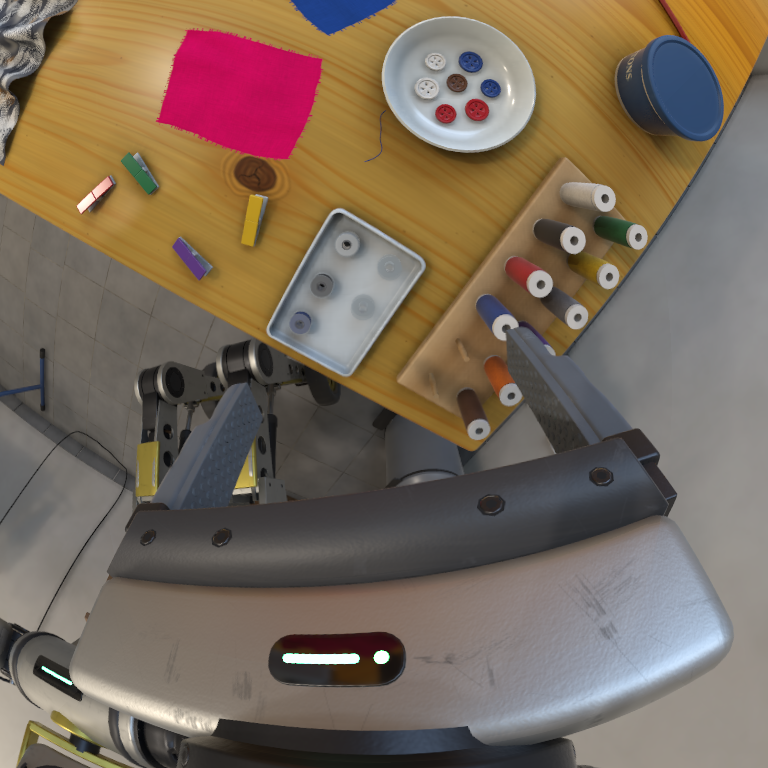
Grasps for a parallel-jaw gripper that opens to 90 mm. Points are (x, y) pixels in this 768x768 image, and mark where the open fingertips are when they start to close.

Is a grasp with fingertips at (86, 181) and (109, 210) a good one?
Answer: Yes

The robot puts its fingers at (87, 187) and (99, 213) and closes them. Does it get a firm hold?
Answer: Yes

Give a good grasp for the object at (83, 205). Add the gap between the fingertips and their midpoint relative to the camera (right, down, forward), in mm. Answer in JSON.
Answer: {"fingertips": [[91, 181], [105, 207]], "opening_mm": 34, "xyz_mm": [-276, -183, 245]}

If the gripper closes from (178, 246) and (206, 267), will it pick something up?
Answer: No

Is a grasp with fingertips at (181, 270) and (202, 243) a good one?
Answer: Yes

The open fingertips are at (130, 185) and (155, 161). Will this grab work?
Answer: Yes

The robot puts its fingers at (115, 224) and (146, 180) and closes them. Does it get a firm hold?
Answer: No

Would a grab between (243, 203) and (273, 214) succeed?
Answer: Yes

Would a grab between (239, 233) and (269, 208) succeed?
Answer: No

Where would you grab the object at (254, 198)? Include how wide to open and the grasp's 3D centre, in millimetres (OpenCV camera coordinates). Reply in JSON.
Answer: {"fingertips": [[235, 215], [272, 227]], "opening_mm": 35, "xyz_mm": [-109, -137, 275]}

